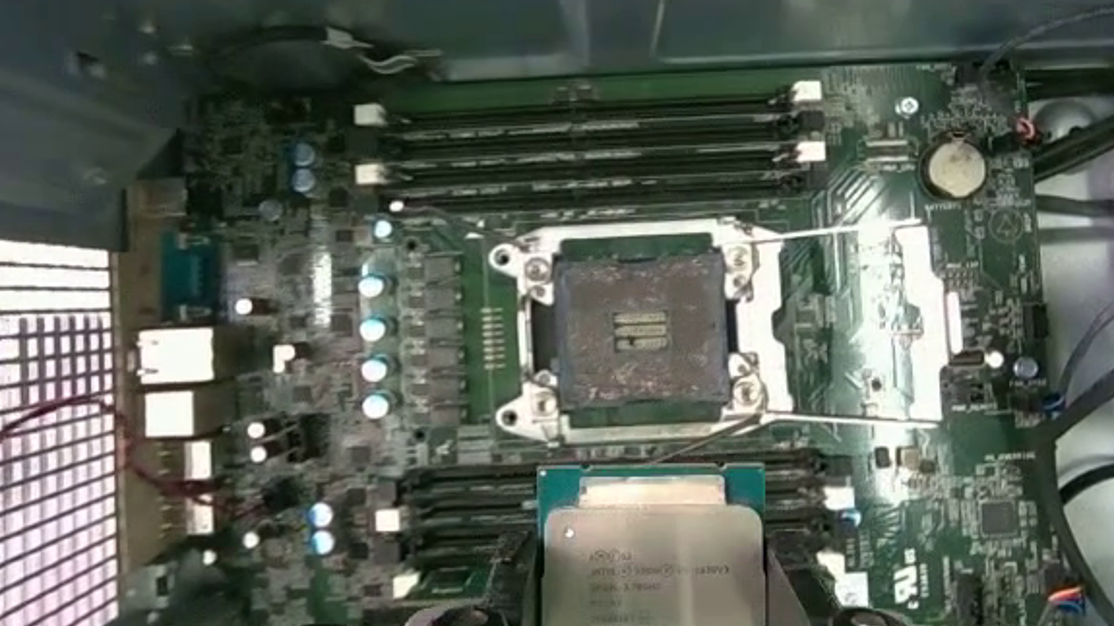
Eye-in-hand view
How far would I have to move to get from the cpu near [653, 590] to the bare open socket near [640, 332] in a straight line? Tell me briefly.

Straight line: 4.9 in.

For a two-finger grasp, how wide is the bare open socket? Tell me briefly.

3.4 in wide.

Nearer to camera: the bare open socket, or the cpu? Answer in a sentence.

That would be the cpu.

